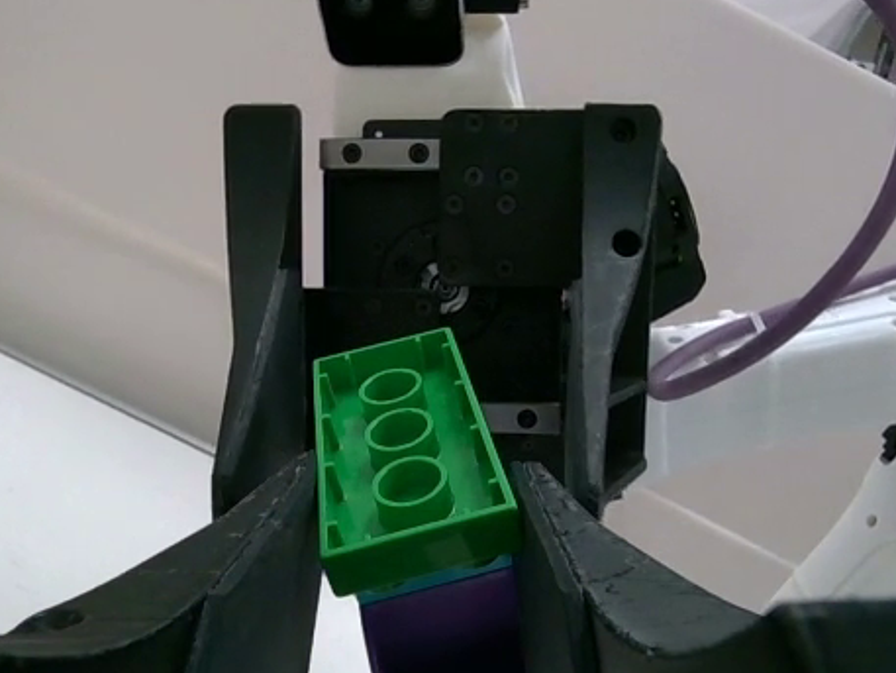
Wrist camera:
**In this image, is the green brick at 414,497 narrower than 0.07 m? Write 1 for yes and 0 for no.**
1

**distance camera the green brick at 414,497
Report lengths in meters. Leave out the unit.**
0.129

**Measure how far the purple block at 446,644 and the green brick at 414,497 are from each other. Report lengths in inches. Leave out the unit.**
1.1

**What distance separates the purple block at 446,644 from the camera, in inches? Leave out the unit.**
5.3

